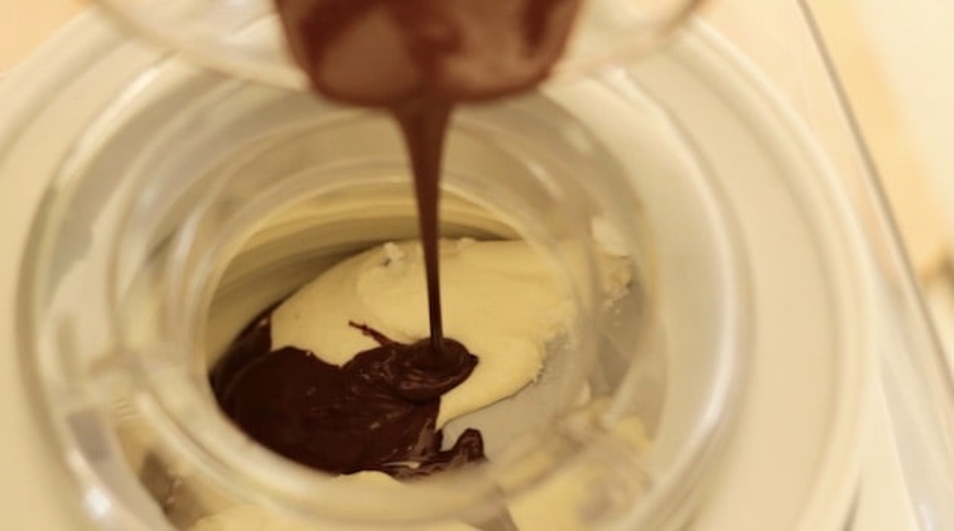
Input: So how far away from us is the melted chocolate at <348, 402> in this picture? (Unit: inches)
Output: 21.8 inches
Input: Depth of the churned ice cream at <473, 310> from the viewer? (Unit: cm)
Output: 55.9 centimetres
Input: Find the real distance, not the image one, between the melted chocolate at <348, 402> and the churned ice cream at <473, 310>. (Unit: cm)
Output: 4.4 centimetres
